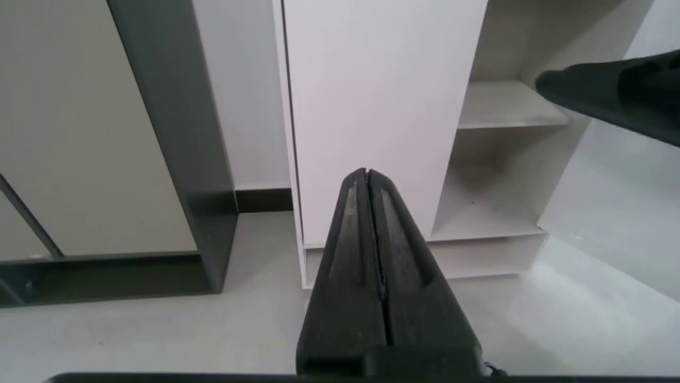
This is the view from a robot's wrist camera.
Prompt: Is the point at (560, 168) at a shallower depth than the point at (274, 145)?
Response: yes

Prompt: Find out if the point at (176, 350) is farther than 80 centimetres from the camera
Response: no

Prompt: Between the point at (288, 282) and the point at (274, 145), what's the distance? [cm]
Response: 21.9 centimetres

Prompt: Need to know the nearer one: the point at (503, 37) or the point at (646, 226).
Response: the point at (646, 226)

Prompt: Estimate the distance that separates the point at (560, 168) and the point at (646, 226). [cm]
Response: 10.4 centimetres

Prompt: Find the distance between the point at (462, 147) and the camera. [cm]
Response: 58.4 centimetres

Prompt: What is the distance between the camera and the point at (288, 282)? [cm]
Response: 52.3 centimetres

